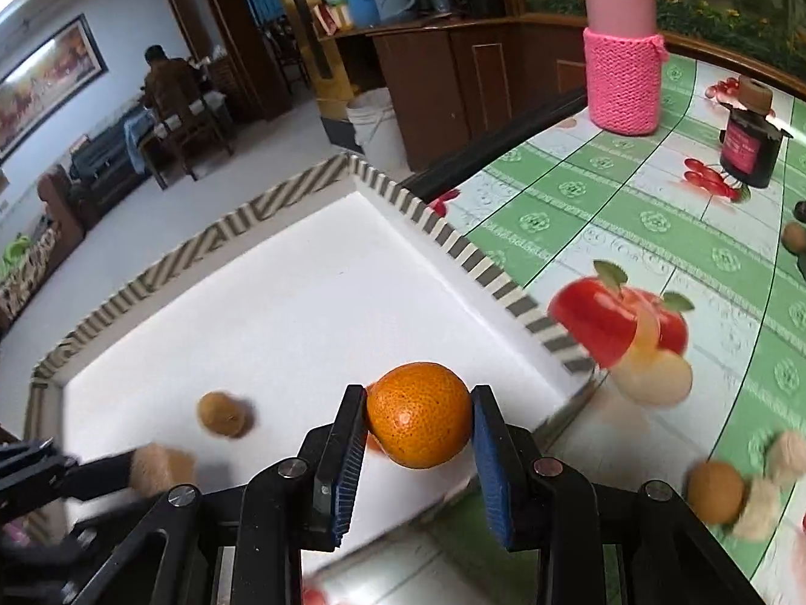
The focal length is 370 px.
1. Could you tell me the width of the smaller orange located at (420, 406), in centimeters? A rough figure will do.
Just about 3 centimeters.
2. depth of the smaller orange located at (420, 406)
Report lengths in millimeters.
103 millimeters, roughly.
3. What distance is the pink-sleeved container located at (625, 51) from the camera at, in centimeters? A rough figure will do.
Around 23 centimeters.
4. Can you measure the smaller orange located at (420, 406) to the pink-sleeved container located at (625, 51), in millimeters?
The distance is about 330 millimeters.
